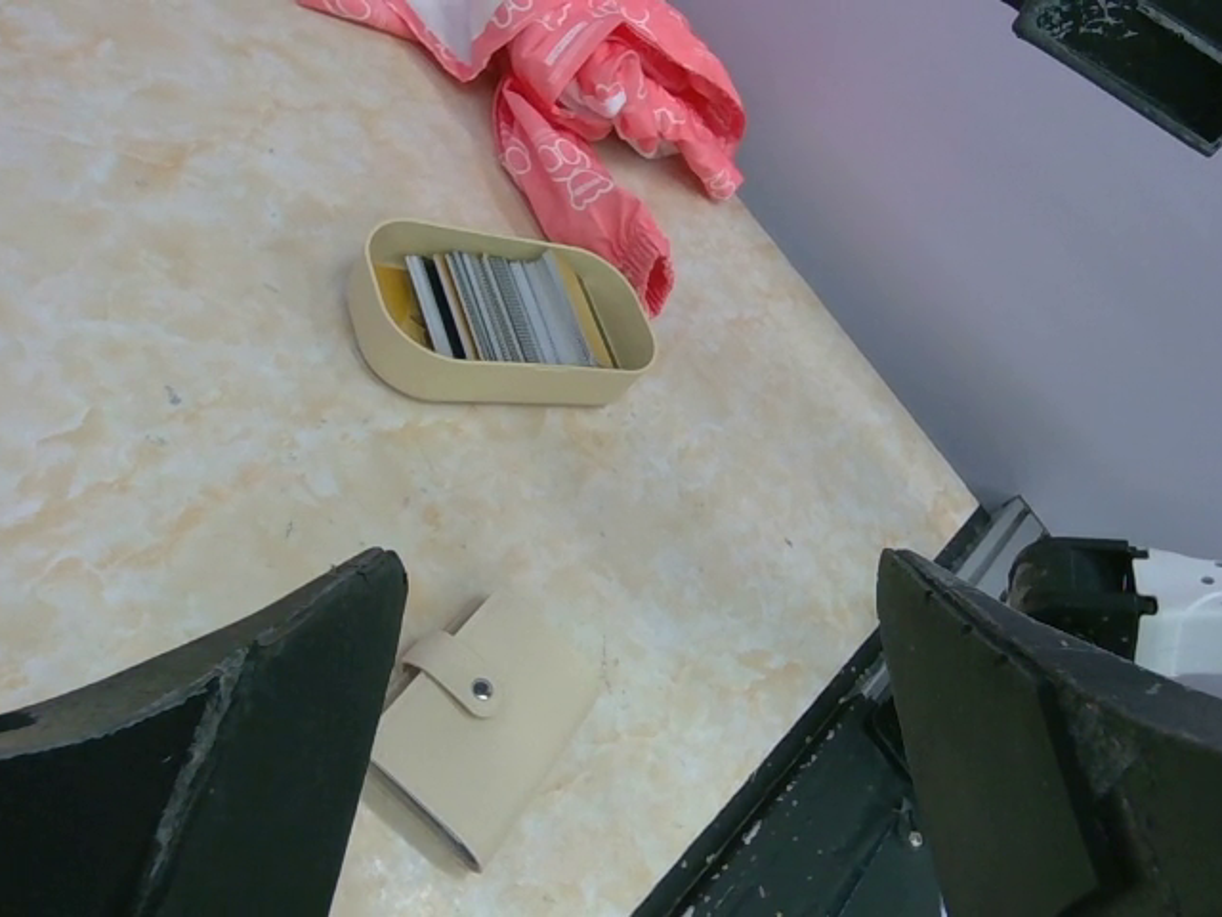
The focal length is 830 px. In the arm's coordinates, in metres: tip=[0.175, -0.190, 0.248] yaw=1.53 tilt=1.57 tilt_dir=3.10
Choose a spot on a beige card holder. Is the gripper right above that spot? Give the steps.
Beige card holder: pixel (480, 721)
Spot straight below the gripper: (297, 865)
Gap right in the image: about 0.057 m
Gap up in the image: about 0.063 m
Image right, in the arm's axes = (cos(yaw), sin(yaw)) = (cos(1.53), sin(1.53)) = (0.041, 0.999)
Image up, in the arm's axes = (-sin(yaw), cos(yaw)) = (-0.999, 0.041)
Move = gap right * image right + gap up * image up = 0.057 * (0.041, 0.999) + 0.063 * (-0.999, 0.041) = (-0.061, 0.060) m
Goal = tip + move = (0.175, -0.190) + (-0.061, 0.060) = (0.114, -0.130) m
Distance to move = sqrt((-0.061)^2 + 0.060^2) = 0.086 m
Lined up (within 0.02 m)? 0.086 >= 0.02, so no
